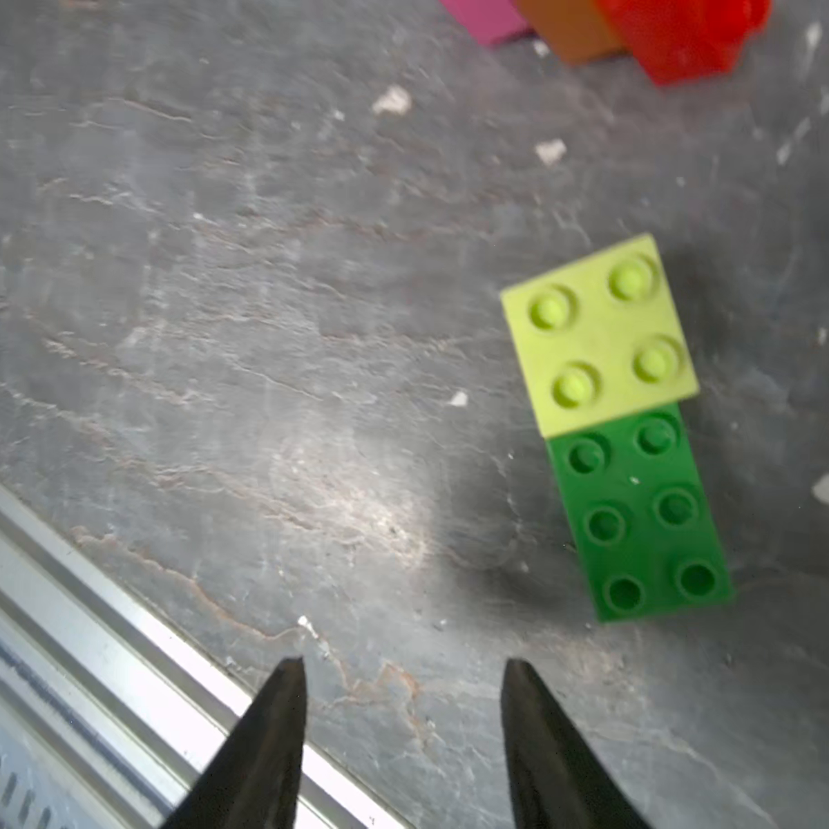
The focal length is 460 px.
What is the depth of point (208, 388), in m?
0.170
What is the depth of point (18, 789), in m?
0.204
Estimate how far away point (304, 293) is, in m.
0.158
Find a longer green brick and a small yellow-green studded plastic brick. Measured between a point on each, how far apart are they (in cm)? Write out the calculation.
Longer green brick: at (624, 468), depth ≈ 11.1 cm
Small yellow-green studded plastic brick: at (593, 318), depth ≈ 9.8 cm
Offset across the image ≈ 3.3 cm
Depth offset = 11.1 - 9.8 = 1.3 cm
Total distance = √(offset across the image² + depth offset²) = √(3.3² + 1.3²) = 3.5 cm
